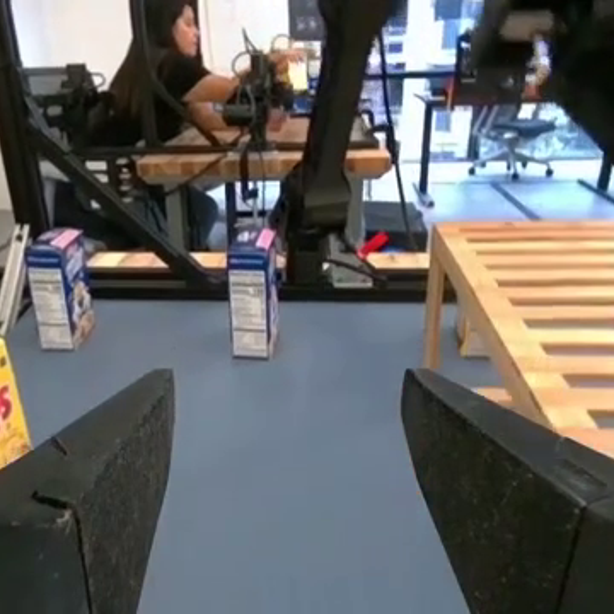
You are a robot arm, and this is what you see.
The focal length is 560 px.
<question>Range to the blue box at [57, 273] in centimetres? Just the number.</question>
<answer>56.9</answer>
<question>Before I do anything, I need to know how wide the blue box at [57, 273] is. In centimetres, please. Just the number.</question>
<answer>6.4</answer>
<question>What does the blue box at [57, 273] measure lengthwise in centimetres? Just the number.</question>
<answer>12.7</answer>
